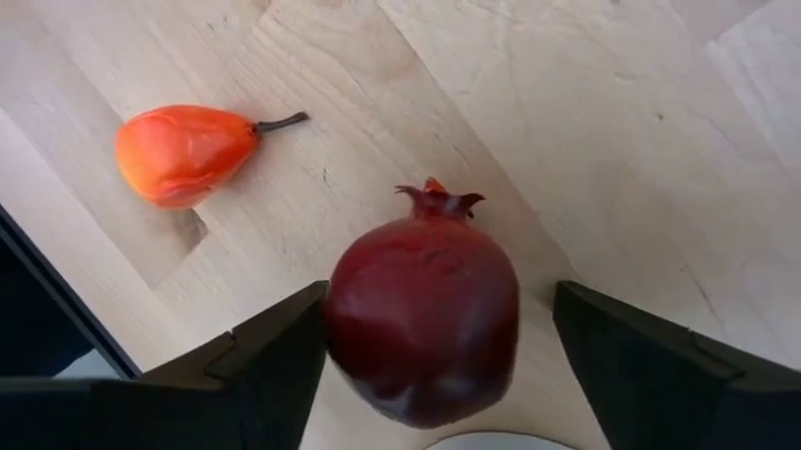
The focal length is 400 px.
<question>Is the dark red pomegranate at column 423, row 299's pixel column index in the image higher than the small glossy orange fruit at column 184, row 144's?</question>
<answer>yes</answer>
<question>After turning this image 90 degrees to the right, is the small glossy orange fruit at column 184, row 144 in the bottom or top half?</question>
<answer>top</answer>
<question>If fog creeps into the image from the top edge, which of the dark red pomegranate at column 423, row 299 or the small glossy orange fruit at column 184, row 144 is swallowed first?</question>
<answer>the small glossy orange fruit</answer>
